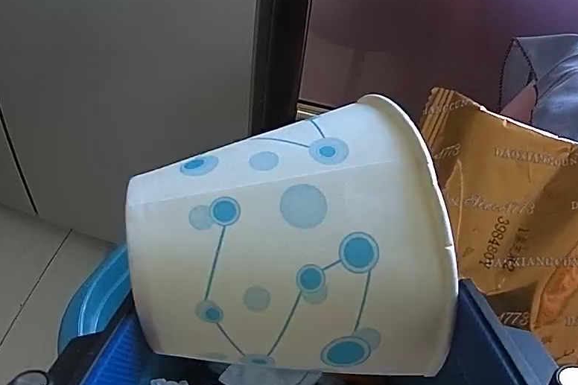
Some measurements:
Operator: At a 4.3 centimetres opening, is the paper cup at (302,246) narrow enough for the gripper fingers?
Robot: No
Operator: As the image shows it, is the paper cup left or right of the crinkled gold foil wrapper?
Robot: Left
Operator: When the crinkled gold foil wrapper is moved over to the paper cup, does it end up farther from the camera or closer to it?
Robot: Closer
